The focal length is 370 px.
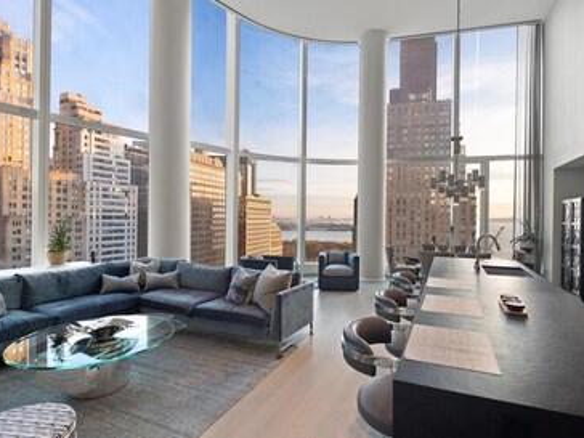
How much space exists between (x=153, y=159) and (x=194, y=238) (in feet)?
5.30

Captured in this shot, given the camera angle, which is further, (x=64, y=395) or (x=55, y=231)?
(x=55, y=231)

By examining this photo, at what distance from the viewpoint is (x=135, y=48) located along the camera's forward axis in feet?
19.7

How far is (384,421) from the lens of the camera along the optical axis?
1.47 metres

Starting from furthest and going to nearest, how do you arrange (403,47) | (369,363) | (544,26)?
(403,47)
(544,26)
(369,363)

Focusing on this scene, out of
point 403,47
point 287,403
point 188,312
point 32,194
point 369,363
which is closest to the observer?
point 369,363

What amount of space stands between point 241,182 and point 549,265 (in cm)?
575

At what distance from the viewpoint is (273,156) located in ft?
25.0

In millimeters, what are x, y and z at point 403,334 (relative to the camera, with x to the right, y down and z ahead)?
(759, 774, 2421)

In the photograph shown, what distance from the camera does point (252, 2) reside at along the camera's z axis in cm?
641

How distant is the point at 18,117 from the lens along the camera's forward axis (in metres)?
4.87

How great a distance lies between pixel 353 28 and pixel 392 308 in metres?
6.39

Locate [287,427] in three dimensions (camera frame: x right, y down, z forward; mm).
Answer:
(-13, 1351, 2395)

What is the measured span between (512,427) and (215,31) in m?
7.40

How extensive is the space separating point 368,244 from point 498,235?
102 inches

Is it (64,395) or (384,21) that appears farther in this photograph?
(384,21)

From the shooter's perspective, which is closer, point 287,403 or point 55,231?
point 287,403

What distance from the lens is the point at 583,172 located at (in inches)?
226

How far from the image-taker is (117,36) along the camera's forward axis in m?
5.78

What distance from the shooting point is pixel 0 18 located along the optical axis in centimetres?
473

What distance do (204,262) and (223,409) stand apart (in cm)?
436

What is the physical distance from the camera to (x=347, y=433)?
230 cm

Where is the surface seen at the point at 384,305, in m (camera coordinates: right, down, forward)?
(0.63, 0.58, 2.44)
